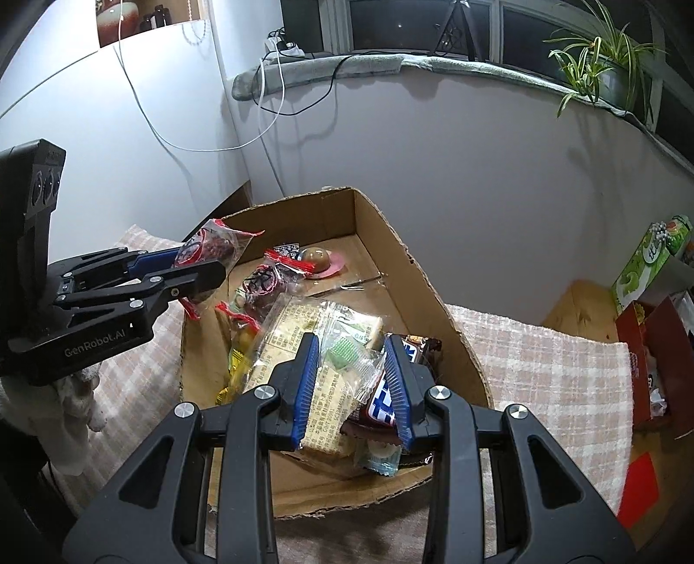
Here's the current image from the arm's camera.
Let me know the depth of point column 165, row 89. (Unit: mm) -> about 365 mm
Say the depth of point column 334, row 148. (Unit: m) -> about 0.558 m
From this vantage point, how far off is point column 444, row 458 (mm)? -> about 52 mm
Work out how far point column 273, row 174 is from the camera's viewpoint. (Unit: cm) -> about 67.7 cm
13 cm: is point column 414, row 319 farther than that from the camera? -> yep
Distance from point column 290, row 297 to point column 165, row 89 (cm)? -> about 56.1 cm
